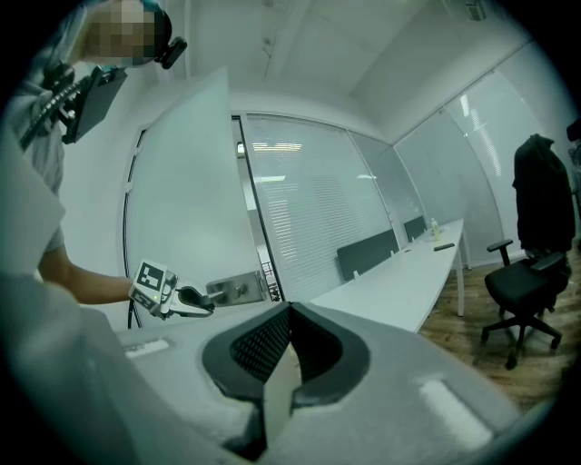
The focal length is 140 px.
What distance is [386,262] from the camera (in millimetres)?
972

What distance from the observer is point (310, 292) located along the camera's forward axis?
2.613 feet

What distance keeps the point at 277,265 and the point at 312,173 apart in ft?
2.483

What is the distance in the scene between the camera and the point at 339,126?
4.465 ft

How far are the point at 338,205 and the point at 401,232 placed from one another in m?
0.887

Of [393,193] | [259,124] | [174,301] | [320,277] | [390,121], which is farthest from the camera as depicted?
[390,121]

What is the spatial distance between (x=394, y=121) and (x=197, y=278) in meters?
3.204

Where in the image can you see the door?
(186, 210)

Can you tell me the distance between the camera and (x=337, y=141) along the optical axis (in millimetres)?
1283

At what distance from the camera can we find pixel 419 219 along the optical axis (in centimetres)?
151.3

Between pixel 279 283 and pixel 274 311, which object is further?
pixel 279 283

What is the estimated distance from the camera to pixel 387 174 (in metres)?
1.485

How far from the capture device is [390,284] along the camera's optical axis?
588 mm

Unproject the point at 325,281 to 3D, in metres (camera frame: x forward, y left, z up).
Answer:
(0.850, -0.201, -0.323)

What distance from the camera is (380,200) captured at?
1282mm

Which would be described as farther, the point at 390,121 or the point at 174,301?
the point at 390,121

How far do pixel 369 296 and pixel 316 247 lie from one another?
43.3 cm

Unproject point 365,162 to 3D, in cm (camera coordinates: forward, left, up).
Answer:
(135.9, -80.5, 79.2)
